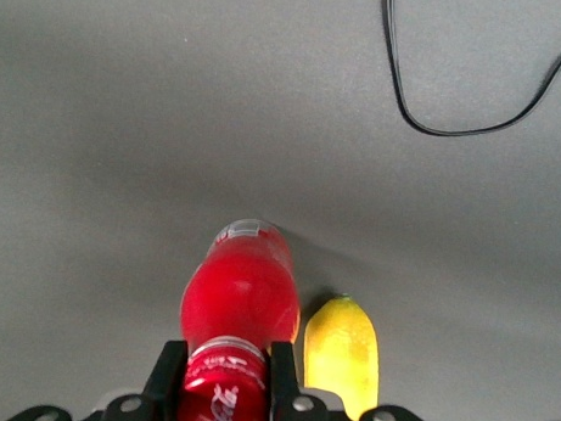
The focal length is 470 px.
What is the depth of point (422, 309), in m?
0.309
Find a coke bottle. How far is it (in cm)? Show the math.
Location: (236, 304)
Endpoints: (183, 337), (294, 340)
Apparent size = √((294 − 183)² + (340 − 337)²) = 111 px
True size ≈ 4.1 cm
Depth = focal length × true size ÷ apparent size = 470 × 4.1 ÷ 111 = 17.4 cm
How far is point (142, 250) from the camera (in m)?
0.306
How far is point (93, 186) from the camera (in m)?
0.301
